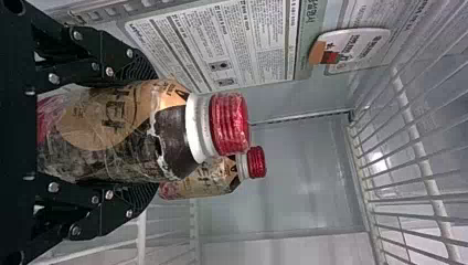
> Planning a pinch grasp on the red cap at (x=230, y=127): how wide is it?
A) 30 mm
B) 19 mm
B
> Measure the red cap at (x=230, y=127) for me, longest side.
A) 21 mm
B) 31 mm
B
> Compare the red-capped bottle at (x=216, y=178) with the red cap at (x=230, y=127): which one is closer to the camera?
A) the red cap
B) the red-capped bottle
A
